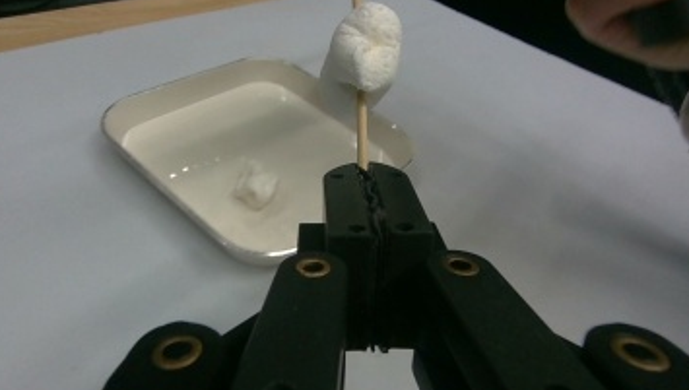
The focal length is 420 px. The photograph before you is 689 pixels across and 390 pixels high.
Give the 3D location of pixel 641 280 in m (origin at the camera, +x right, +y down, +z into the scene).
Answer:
(0.177, 0.051, 0.261)

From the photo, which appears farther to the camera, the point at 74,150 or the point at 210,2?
the point at 210,2

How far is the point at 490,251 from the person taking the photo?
25.1 cm

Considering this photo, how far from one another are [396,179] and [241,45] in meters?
0.311

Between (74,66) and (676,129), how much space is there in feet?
1.733

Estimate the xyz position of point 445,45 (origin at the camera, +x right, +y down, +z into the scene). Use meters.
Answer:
(0.107, -0.160, 0.453)

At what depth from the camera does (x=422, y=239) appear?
79 millimetres

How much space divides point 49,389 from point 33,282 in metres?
0.050

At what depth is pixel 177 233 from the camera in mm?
212

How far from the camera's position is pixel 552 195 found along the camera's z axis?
0.303 m

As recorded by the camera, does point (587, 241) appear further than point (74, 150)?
Yes

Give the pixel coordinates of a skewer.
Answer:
(361, 130)

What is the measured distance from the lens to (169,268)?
19.7cm

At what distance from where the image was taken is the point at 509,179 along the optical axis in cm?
30.5

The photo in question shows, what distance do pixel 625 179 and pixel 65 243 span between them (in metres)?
0.381

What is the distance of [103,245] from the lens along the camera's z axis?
198 mm

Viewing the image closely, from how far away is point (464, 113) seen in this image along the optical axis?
359mm

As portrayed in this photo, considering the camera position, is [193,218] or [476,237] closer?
[193,218]
